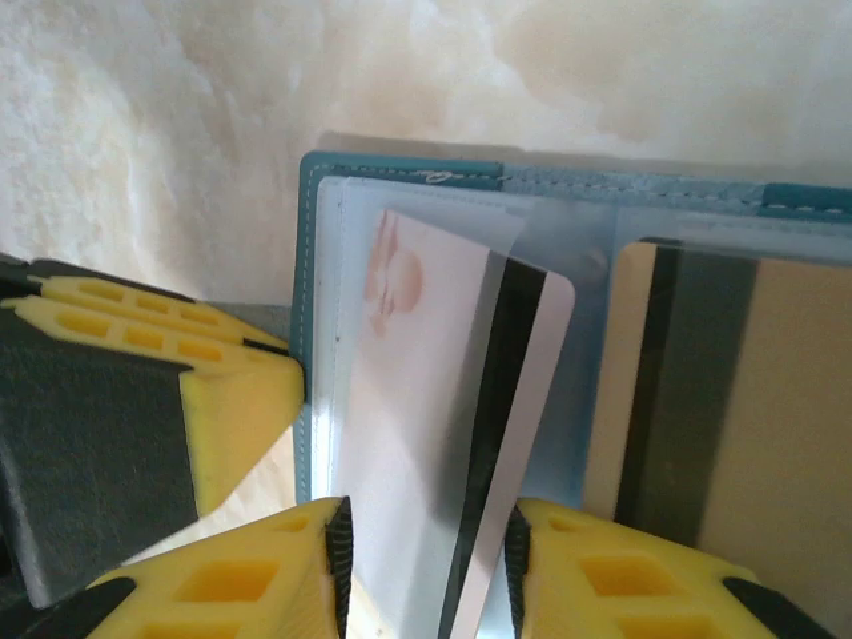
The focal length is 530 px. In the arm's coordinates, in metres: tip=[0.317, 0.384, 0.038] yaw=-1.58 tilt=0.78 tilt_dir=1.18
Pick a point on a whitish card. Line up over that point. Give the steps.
Whitish card: at (439, 400)
Spot straight below the gripper: (451, 509)
Offset right in the image ≈ -0.005 m
Offset up in the image ≈ 0.019 m
Image right, in the arm's axes = (cos(yaw), sin(yaw)) = (cos(-1.58), sin(-1.58)) = (-0.009, -1.000)
Image up, in the arm's axes = (-sin(yaw), cos(yaw)) = (1.000, -0.009)
Move = offset right × image right + offset up × image up = -0.005 × (-0.009, -1.000) + 0.019 × (1.000, -0.009) = (0.019, 0.005) m
Goal = tip + move = (0.317, 0.384) + (0.019, 0.005) = (0.336, 0.389) m
Distance to move = √(0.019² + 0.005²) = 0.01965 m
Lined up before moving (within 0.02 m)? 0.01965 < 0.02, so yes
